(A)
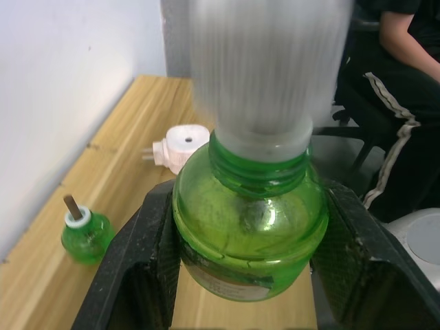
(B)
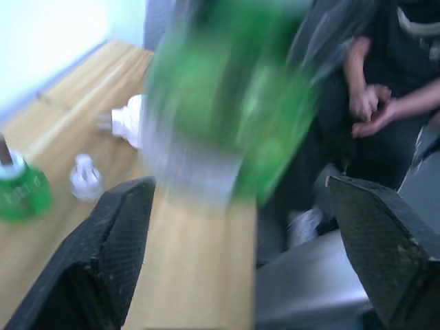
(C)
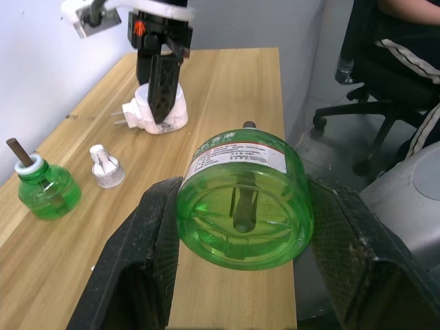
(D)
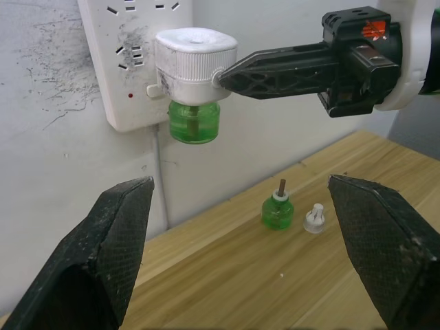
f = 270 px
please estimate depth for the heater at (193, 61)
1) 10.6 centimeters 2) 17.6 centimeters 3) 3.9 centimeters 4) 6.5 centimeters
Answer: 2
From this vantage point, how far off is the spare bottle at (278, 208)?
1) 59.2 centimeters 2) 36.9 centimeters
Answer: 2
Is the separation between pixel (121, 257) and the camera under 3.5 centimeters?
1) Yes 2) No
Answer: 2
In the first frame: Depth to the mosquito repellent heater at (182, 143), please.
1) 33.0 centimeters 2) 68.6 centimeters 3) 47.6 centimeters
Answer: 1
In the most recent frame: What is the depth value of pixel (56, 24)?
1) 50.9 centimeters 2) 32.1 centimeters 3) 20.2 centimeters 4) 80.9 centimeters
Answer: 3
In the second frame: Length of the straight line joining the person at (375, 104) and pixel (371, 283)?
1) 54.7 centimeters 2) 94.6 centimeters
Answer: 2
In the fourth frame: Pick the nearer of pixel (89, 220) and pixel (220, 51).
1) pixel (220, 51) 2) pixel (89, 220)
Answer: 2
